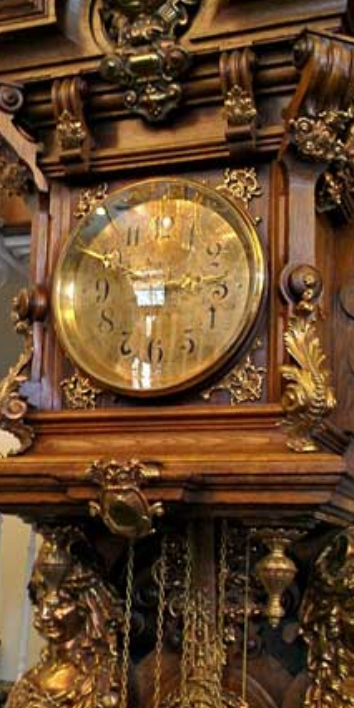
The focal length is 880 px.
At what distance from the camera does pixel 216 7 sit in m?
1.01

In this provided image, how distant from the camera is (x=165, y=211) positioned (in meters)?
1.04

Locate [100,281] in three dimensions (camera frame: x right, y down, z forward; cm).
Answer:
(-9, -8, 105)

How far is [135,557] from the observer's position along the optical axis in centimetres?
108

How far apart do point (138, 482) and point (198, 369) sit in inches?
6.2

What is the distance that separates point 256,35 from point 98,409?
45 centimetres

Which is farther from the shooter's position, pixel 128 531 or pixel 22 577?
pixel 22 577

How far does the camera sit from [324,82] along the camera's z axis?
93cm

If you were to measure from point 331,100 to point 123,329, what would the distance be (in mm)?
337

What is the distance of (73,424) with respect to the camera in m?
1.01

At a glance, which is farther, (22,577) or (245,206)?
(22,577)

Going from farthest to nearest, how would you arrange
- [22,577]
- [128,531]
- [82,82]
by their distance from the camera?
[22,577] → [82,82] → [128,531]

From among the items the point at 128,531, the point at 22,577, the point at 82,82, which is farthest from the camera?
the point at 22,577

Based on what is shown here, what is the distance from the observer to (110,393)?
3.33 feet

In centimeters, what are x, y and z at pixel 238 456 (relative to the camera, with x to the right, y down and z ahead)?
(6, 10, 89)

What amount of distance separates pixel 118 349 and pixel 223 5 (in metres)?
0.40

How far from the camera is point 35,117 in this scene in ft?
3.63

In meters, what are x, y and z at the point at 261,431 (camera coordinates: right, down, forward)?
(0.09, 0.08, 0.93)

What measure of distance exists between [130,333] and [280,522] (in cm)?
28

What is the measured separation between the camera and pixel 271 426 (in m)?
0.93

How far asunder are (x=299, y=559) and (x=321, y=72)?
0.53m

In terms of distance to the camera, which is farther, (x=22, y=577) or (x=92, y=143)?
(x=22, y=577)

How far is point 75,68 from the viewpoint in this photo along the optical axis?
1.06 m
